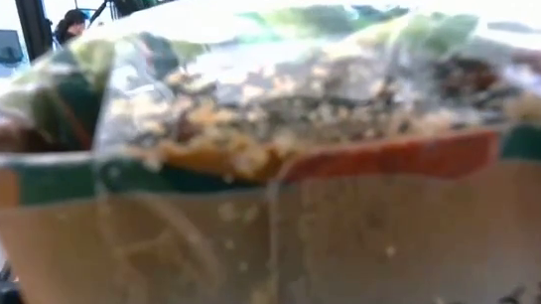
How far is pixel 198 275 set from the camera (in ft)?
0.183

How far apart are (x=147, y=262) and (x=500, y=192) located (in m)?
0.060

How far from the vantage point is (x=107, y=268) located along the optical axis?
53 mm

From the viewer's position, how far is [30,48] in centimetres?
57.0

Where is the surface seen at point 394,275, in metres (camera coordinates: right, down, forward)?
(0.022, 0.022, 0.056)

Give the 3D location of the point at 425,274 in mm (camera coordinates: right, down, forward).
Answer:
(27, 21, 56)

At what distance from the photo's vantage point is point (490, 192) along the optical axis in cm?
5.3

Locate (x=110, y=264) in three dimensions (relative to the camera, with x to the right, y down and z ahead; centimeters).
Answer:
(-2.7, 1.9, 5.3)

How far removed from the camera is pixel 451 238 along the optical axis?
5.4 cm

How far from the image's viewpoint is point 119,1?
44.2 centimetres

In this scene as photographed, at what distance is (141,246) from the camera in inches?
2.09

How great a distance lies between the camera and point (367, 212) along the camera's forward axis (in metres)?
0.055

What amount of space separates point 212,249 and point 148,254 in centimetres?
1.1

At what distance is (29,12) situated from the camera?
0.554 m
